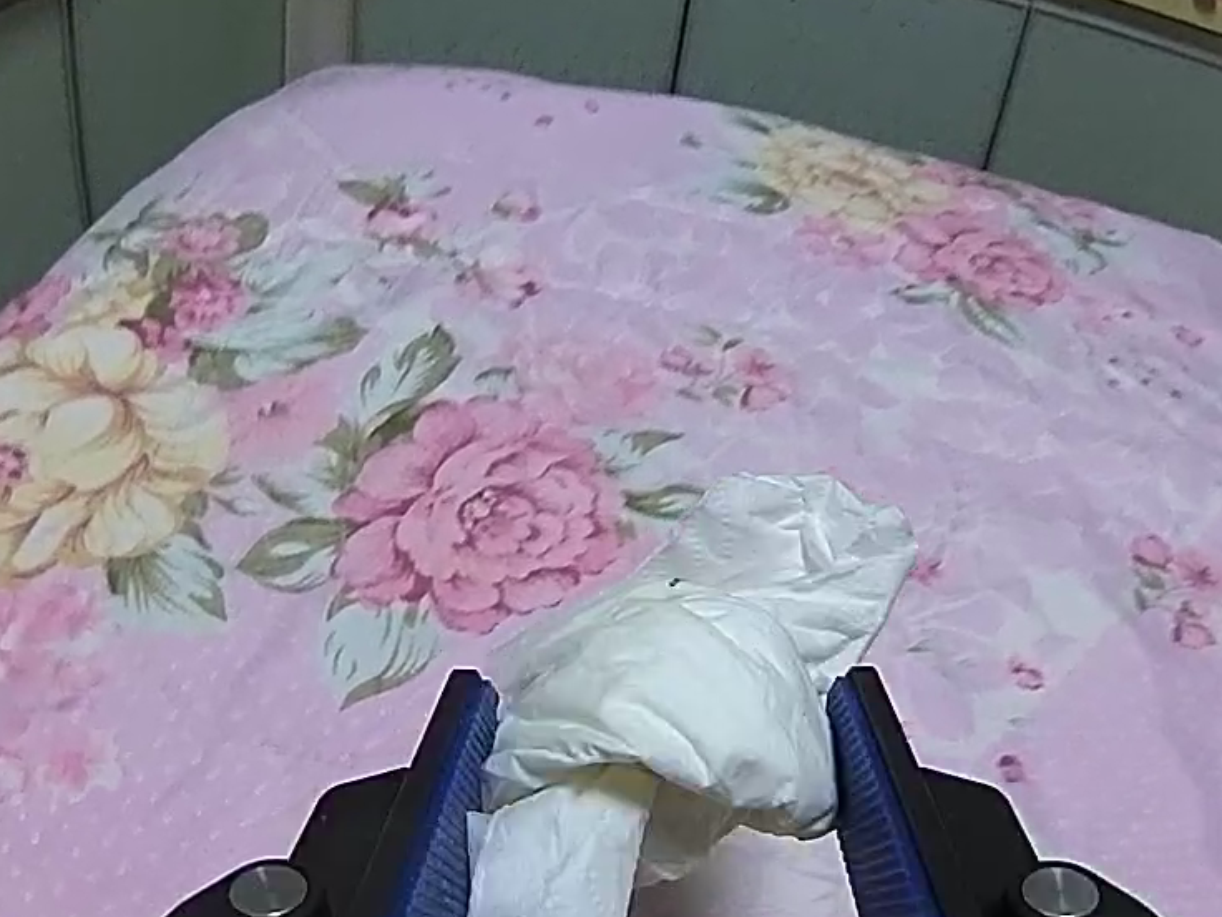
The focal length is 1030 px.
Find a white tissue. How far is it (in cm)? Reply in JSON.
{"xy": [666, 715], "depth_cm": 10.3}
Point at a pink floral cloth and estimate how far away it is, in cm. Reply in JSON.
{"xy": [417, 348], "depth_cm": 31.4}
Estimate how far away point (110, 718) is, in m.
0.197
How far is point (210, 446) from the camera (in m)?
0.268
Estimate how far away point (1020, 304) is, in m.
0.410
